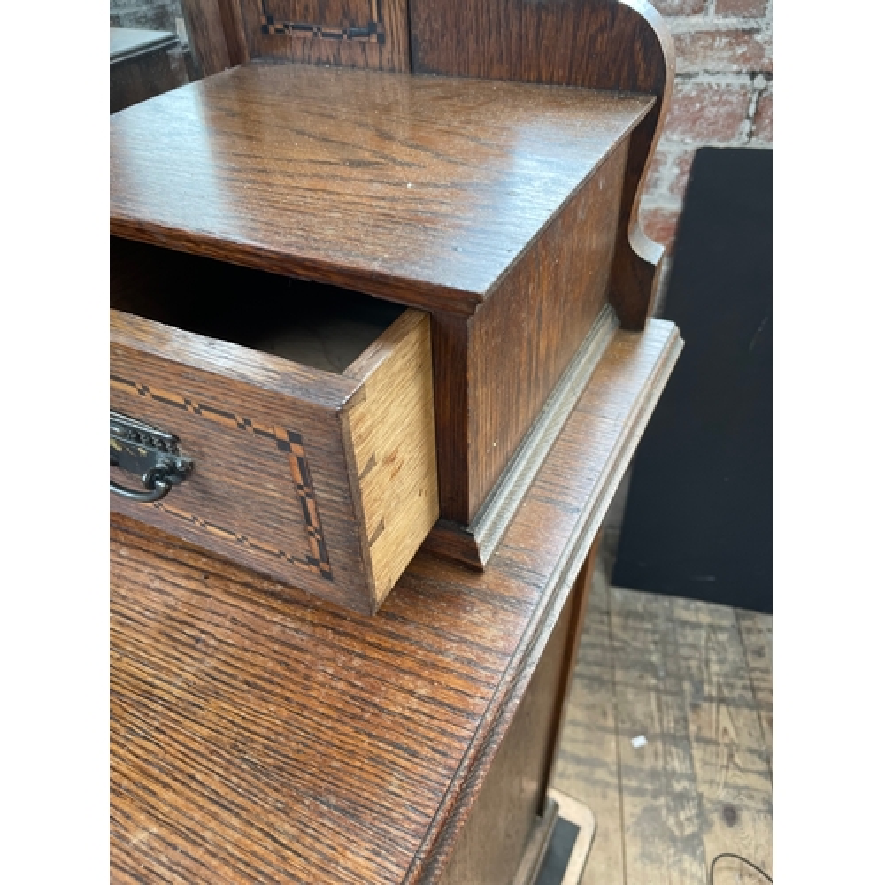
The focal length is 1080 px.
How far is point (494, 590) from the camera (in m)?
0.604
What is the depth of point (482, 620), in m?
0.589
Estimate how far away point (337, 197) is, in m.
0.561
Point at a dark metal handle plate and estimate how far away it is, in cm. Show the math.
Location: (146, 457)
Edge pixels: (110, 413), (170, 489)
Apparent size = sqrt((170 - 110)^2 + (489 - 413)^2) = 97 px
True size ≈ 5.0 cm
Distance from the camera = focal length * true size / apparent size = 1080 * 5.0 / 97 = 55.7 cm
